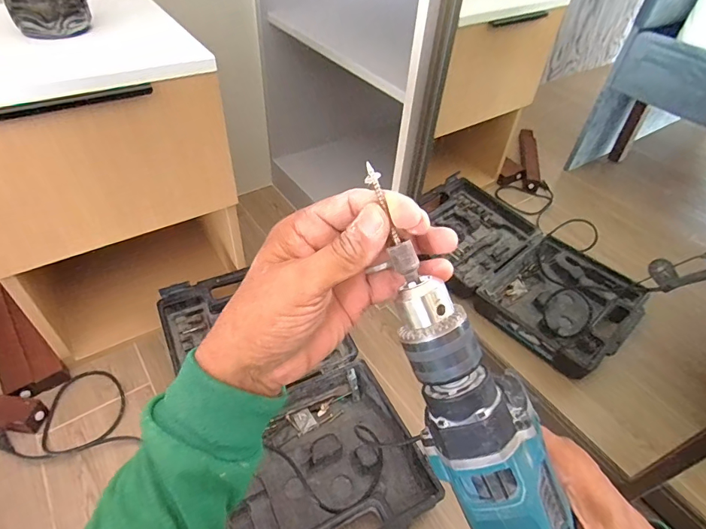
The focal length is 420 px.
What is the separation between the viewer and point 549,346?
0.914 m

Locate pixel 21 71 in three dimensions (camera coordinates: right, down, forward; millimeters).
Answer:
(-460, -268, 585)

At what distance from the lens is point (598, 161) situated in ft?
5.233

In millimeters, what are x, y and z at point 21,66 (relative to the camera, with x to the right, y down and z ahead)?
(-466, -279, 593)

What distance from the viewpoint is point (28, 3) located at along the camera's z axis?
23.81 inches

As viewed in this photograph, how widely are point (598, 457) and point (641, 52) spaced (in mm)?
1113

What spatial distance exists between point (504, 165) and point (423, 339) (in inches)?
52.03

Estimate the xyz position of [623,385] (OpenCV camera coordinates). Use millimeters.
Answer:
(590, 265, 921)

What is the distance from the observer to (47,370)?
0.828 metres

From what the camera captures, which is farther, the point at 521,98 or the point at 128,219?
the point at 521,98

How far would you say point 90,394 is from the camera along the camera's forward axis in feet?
2.729

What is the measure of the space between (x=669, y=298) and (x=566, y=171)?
0.584 metres

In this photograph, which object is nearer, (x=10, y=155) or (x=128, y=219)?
(x=10, y=155)

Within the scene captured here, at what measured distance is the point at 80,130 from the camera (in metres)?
0.597

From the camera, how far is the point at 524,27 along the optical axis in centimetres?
100.7

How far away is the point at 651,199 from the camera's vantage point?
4.653ft

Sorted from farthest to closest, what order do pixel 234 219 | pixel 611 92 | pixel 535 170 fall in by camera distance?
1. pixel 535 170
2. pixel 611 92
3. pixel 234 219

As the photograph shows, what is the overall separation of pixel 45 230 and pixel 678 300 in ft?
4.821

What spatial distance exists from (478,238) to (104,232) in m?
0.915

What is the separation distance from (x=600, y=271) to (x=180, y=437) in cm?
110.3

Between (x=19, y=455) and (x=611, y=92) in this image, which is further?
(x=611, y=92)

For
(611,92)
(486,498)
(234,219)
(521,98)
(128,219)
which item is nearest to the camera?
(486,498)

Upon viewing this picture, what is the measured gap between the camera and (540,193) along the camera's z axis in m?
1.406
